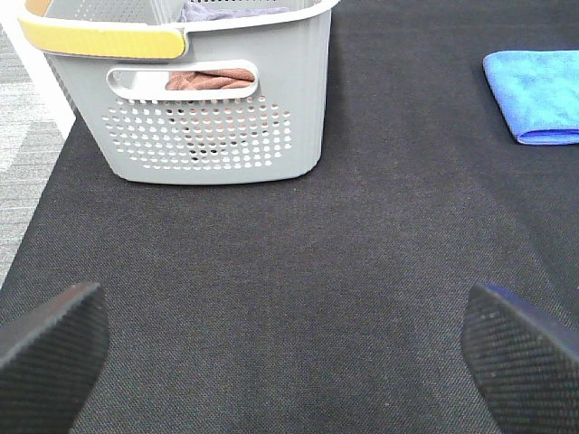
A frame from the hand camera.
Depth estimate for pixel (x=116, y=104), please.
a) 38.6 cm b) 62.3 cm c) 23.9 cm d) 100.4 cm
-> a
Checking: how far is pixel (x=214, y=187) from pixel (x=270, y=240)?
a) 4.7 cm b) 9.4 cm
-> b
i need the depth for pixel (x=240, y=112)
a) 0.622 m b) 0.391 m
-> b
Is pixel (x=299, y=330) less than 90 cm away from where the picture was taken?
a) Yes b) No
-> a
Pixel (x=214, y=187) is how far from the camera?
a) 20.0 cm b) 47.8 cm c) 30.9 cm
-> b
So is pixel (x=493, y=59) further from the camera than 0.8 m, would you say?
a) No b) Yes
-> a
